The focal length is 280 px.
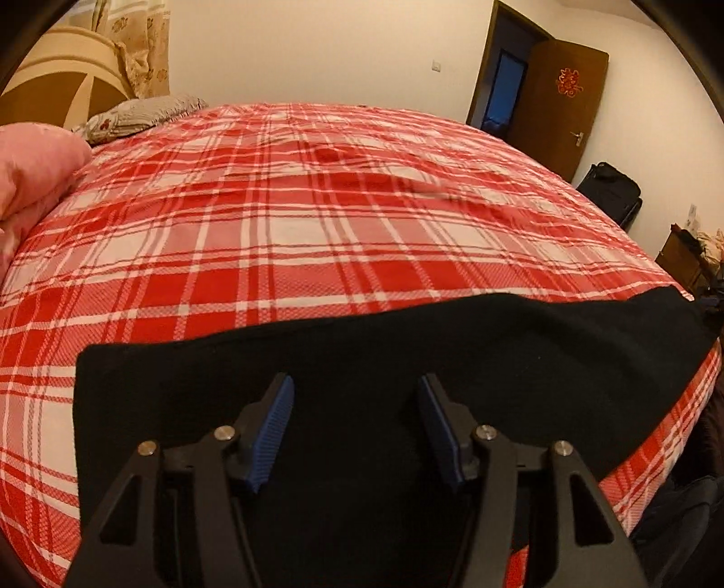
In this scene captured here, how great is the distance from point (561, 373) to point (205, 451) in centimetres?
19.0

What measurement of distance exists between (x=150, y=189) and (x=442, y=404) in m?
0.382

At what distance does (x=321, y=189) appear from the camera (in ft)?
0.933

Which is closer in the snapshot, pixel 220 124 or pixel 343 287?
pixel 343 287

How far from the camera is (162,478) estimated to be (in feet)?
0.177

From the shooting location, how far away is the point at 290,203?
0.823 ft

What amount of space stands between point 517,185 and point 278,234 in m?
0.531

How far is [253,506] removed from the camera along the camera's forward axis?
79mm

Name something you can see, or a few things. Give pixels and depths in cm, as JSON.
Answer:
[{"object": "bed", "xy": [317, 217], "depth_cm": 23.8}, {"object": "black pants", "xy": [407, 353], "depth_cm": 13.6}]

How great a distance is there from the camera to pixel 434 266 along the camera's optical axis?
0.689ft

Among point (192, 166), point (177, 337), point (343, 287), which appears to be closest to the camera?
point (177, 337)

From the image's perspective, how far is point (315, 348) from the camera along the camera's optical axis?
13.2 centimetres

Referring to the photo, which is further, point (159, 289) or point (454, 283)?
point (454, 283)

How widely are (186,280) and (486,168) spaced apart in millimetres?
634

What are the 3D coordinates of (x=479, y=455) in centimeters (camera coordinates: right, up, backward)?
(3.8, -4.4, -6.9)

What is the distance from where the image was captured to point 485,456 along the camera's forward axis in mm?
66

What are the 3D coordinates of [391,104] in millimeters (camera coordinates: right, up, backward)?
(306, 1665, -1799)

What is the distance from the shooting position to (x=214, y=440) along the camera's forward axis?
0.070 metres
